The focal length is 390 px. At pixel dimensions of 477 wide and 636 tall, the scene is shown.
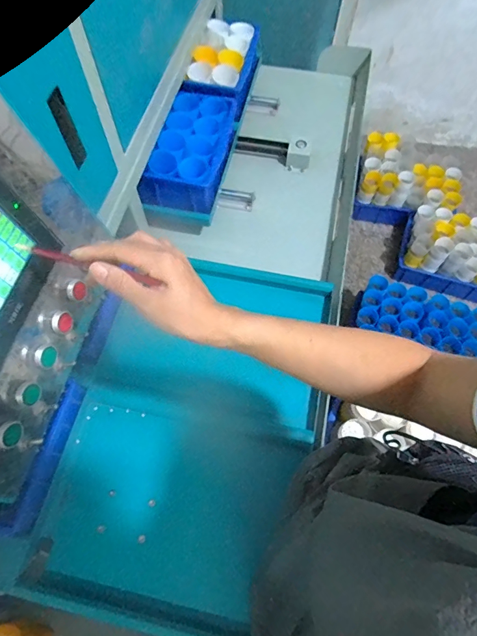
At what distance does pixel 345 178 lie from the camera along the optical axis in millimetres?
964

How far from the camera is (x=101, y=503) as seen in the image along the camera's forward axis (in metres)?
0.636

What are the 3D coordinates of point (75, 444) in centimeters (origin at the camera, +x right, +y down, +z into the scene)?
(-27.6, 21.4, 66.6)

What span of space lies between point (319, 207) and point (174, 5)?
0.518 metres

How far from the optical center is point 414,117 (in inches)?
64.02

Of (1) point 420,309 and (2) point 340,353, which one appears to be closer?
(2) point 340,353

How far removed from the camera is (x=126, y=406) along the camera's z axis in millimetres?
703

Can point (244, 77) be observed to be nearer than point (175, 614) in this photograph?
No

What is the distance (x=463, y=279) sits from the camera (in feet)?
4.452

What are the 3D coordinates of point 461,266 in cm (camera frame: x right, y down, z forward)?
(74.8, -17.4, 132.2)

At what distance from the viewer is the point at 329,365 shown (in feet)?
1.182

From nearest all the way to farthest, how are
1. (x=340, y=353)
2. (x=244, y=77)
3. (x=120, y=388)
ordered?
(x=340, y=353), (x=120, y=388), (x=244, y=77)

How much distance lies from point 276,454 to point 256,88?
0.927m

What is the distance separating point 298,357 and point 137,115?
1.893ft

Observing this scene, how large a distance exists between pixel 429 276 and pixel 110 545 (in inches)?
51.31

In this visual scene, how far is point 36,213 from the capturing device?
42.1 centimetres

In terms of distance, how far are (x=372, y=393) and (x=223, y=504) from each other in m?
0.401

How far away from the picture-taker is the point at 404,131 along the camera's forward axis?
5.539 feet

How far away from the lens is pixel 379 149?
57.94 inches

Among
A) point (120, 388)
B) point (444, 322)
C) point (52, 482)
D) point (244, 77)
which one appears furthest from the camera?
point (444, 322)

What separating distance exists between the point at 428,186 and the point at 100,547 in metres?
1.547

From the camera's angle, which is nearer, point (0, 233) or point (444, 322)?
point (0, 233)

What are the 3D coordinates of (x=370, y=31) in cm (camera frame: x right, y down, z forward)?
(44.8, -97.4, 133.8)
